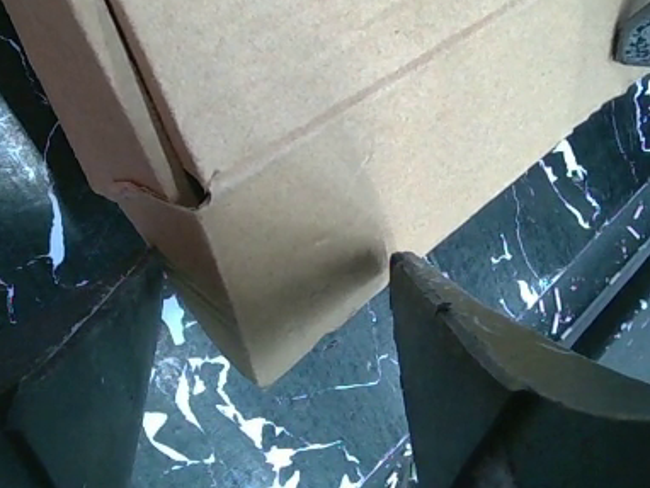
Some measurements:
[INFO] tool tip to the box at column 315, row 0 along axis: 26 mm
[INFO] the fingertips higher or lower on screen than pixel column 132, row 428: Higher
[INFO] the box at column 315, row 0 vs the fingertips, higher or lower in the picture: Higher
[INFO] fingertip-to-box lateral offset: Right by 8 mm
